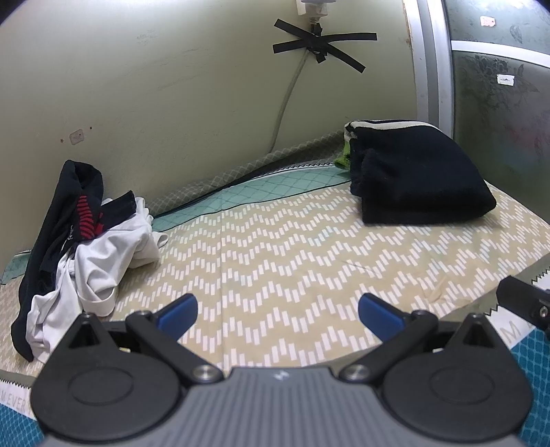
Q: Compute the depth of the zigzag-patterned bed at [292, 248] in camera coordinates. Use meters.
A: 0.294 meters.
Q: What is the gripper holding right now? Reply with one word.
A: Nothing
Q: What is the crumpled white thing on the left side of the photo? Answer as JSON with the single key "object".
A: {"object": "piece of clothing or cloth"}
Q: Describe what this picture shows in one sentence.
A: A robot's gripper faces a bed with a cream and brown zigzag-patterned cover, with dark and white clothes or cloth on the left and a folded dark cloth at the back right, near a plain wall.
